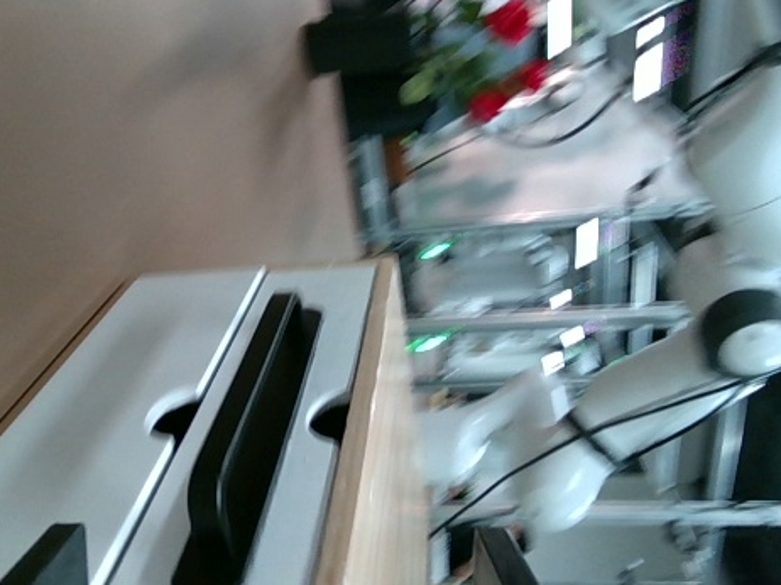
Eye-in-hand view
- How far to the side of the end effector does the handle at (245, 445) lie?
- left by 0.9 inches
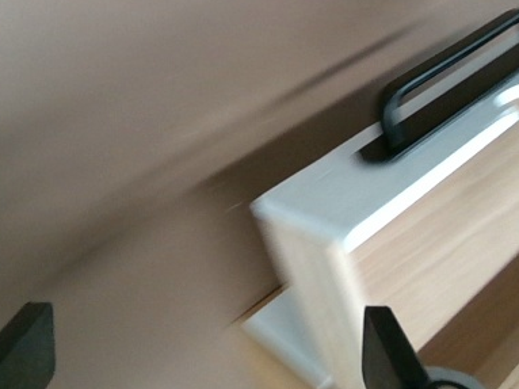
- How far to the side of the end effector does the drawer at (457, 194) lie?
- right by 6.9 inches
